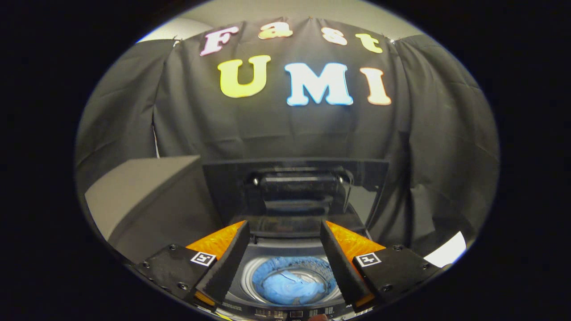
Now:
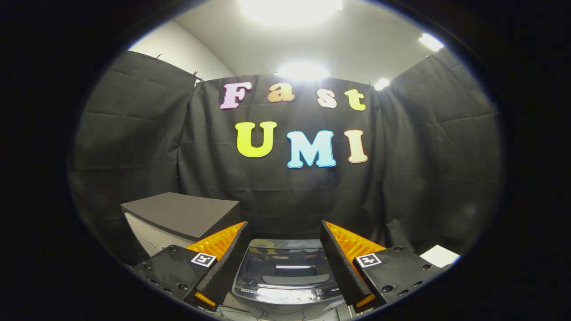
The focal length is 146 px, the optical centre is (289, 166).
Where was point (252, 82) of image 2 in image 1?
[239, 26]
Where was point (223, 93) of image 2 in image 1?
[204, 42]
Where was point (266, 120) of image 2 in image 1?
[256, 54]
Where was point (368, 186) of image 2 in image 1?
[391, 136]
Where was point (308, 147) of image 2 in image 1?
[314, 80]
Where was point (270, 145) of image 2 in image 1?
[263, 80]
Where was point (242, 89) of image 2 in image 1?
[226, 34]
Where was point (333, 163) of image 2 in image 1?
[349, 101]
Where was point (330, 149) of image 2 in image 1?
[344, 84]
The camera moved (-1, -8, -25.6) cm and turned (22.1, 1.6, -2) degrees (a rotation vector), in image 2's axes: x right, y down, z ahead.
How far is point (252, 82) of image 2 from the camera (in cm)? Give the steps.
Same point in image 1: (239, 26)
Lens distortion: too large to triangulate
Depth ≈ 112.9 cm
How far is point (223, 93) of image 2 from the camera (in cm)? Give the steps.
Same point in image 1: (204, 42)
Lens distortion: too large to triangulate
Depth ≈ 108.1 cm
